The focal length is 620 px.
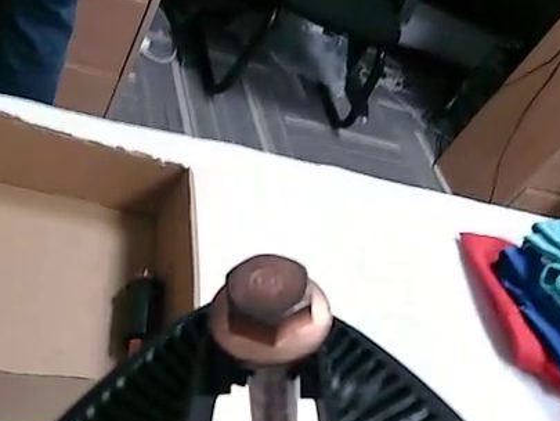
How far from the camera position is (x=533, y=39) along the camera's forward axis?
2.346 meters

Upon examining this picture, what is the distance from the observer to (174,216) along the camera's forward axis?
388 millimetres

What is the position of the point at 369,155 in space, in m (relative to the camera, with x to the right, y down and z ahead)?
(0.300, -0.182, 2.069)

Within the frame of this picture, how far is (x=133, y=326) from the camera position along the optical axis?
34.0 cm

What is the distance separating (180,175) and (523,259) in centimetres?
33.5

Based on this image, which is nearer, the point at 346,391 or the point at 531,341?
the point at 346,391

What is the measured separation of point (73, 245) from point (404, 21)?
5.703 ft

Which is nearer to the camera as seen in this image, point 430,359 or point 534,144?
point 430,359

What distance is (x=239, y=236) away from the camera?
1.467 ft

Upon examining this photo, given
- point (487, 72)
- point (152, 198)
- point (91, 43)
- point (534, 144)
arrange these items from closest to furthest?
point (152, 198) < point (91, 43) < point (534, 144) < point (487, 72)

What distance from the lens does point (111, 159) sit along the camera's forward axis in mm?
379

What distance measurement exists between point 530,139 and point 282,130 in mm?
785

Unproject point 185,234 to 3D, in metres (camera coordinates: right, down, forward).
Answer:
(-0.054, 0.014, 0.364)

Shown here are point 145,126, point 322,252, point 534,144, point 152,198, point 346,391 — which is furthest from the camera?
point 534,144

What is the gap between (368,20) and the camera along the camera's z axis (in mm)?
1729

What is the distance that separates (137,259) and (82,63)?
3.150ft

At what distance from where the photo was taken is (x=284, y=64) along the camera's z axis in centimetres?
219.3

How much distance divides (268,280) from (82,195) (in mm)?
307

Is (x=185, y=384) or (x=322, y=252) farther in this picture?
(x=322, y=252)

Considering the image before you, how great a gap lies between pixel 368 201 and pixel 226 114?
4.350ft

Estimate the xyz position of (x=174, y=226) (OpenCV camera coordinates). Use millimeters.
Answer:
(-64, 10, 382)

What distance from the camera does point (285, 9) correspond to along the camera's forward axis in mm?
1618

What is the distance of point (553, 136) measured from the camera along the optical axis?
1.880m
